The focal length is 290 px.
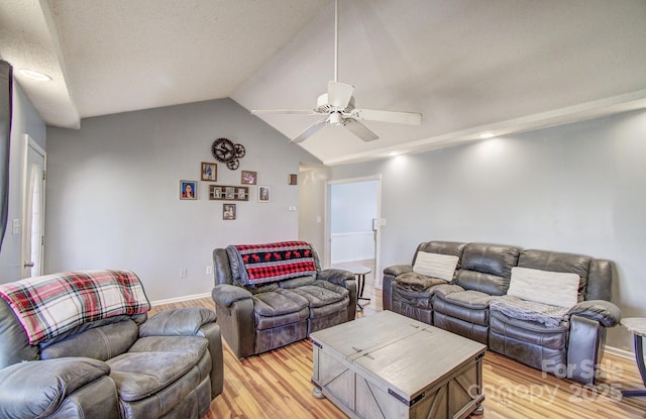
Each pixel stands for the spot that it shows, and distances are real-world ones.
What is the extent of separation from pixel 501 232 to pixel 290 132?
362 centimetres

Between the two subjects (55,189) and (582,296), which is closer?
(582,296)

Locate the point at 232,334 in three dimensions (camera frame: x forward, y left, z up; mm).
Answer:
(2822, 877, -1215)

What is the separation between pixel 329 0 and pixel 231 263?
110 inches

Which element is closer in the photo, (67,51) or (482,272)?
(67,51)

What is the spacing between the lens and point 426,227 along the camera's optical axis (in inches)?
177

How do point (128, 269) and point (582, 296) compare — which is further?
point (128, 269)

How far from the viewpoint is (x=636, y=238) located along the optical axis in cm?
277

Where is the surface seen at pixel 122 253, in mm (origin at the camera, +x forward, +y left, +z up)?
(3990, 2750, -610)

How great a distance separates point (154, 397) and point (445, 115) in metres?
3.78

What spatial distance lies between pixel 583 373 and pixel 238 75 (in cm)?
462

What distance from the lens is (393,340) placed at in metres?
2.20

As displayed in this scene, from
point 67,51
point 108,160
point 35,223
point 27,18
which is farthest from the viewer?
point 108,160

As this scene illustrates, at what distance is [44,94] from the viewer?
2.51 meters

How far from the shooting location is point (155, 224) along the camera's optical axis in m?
4.22

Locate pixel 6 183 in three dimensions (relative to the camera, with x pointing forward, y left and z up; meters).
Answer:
(1.72, 1.87, 0.16)

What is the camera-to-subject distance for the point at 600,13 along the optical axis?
2076mm

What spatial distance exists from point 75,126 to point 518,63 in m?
4.90

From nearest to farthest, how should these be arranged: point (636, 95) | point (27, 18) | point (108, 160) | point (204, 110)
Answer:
point (27, 18)
point (636, 95)
point (108, 160)
point (204, 110)

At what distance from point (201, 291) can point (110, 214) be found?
5.57ft

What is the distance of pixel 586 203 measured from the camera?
10.0ft

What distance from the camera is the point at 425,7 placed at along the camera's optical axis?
7.73 feet

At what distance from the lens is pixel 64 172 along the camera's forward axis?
142 inches
